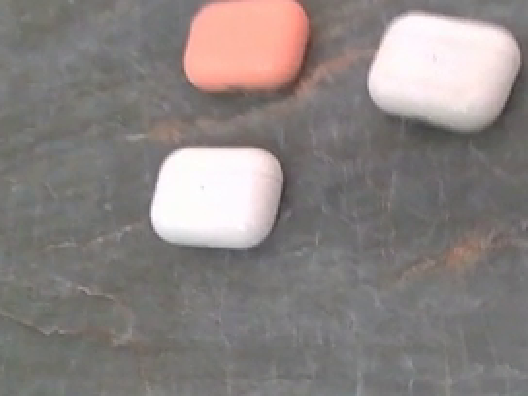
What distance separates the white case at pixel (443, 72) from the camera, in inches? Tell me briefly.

The white case at pixel (443, 72) sits 11.8in from the camera.

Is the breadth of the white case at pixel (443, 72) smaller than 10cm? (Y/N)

Y

